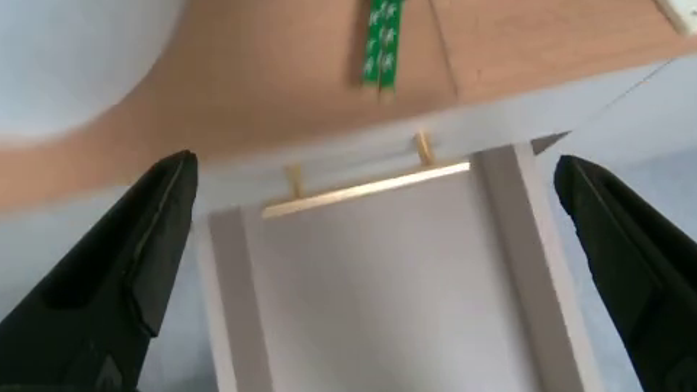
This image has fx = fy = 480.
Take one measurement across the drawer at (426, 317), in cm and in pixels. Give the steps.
Real size: about 35.1 cm
Opposite edges: (216, 366), (571, 284)
Size in pixels = sqrt((571 - 216)^2 + (366 - 284)^2) = 364 px
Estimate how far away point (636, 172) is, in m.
0.932
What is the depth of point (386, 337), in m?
0.592
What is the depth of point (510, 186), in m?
0.516
